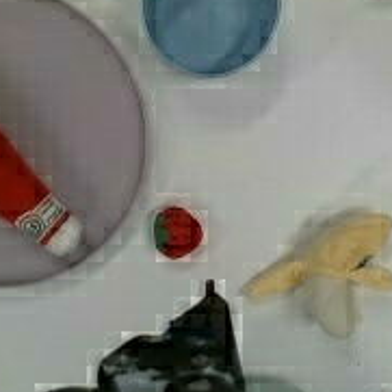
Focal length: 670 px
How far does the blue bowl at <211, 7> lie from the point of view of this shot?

about 57.8 cm

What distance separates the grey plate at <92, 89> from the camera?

about 58.3 cm

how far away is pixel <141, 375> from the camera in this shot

about 11.2 cm

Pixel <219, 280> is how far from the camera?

about 58.6 cm

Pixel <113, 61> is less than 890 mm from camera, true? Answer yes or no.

yes

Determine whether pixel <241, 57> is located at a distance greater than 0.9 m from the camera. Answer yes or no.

no

